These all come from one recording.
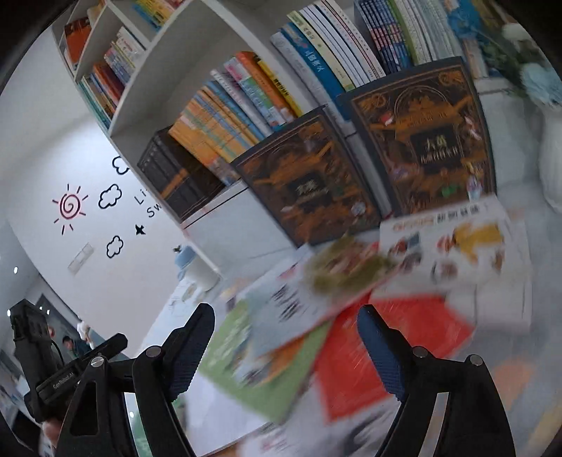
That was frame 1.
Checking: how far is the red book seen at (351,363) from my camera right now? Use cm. 19.7 centimetres
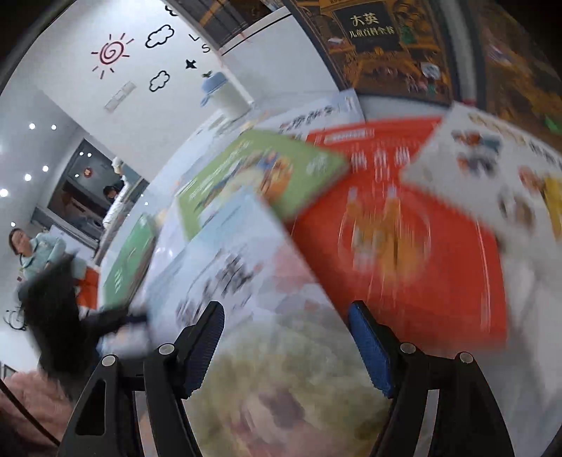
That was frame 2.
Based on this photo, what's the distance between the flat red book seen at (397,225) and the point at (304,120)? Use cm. 23.4 centimetres
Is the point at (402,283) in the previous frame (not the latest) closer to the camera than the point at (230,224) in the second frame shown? no
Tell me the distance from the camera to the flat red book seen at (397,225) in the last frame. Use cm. 13.0 centimetres
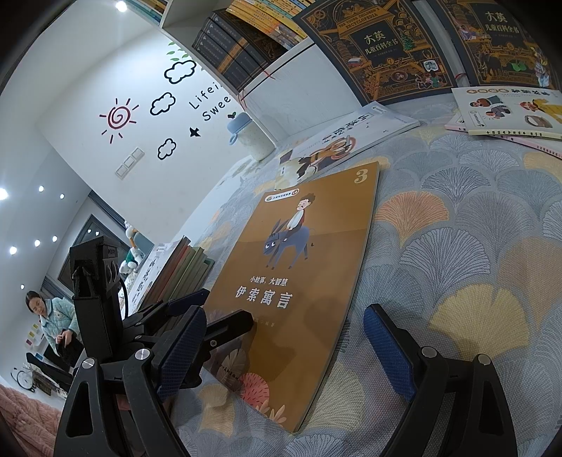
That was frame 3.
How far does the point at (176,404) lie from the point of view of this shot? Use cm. 16.0 centimetres
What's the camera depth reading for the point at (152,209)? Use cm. 135.9 centimetres
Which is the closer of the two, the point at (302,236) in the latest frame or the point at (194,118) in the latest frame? the point at (302,236) in the latest frame
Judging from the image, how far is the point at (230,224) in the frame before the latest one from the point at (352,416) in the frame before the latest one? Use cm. 16.4 centimetres
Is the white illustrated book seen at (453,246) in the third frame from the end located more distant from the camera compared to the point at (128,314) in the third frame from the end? no
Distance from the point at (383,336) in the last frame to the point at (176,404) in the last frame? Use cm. 20.9 centimetres
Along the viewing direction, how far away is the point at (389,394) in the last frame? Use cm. 7.7 centimetres
